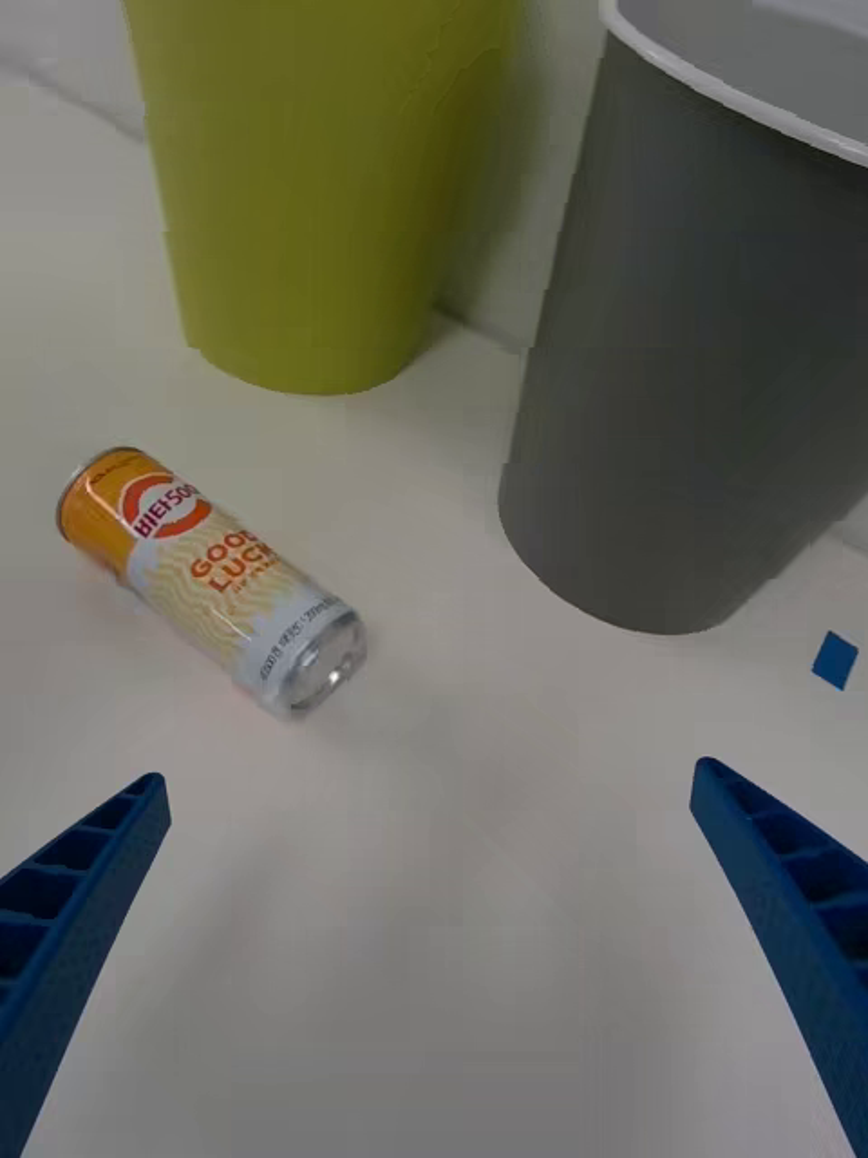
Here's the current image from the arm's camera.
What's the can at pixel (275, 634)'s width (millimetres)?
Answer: I'd say 47 mm.
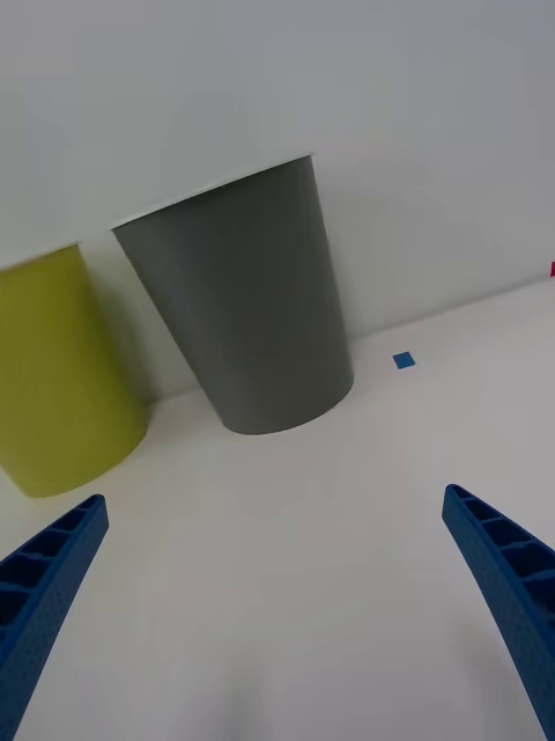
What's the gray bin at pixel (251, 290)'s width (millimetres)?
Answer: I'd say 162 mm.
